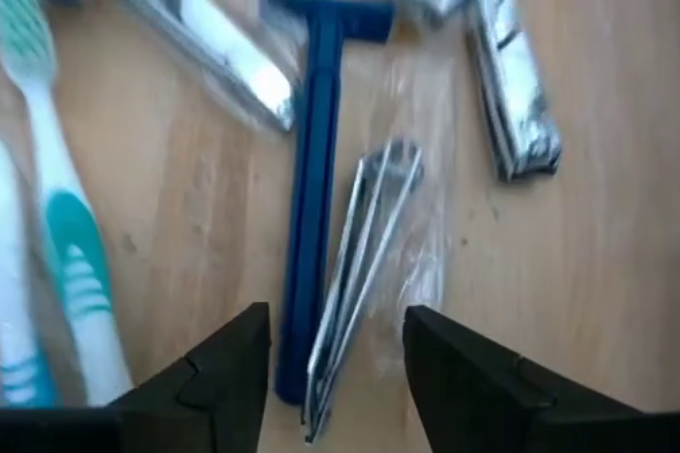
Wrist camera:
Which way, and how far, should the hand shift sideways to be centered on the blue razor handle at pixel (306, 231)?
0.7 centimetres to the left
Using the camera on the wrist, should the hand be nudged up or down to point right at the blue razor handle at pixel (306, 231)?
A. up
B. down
A
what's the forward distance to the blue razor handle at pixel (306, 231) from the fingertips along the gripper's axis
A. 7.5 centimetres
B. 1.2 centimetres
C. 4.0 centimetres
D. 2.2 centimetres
B
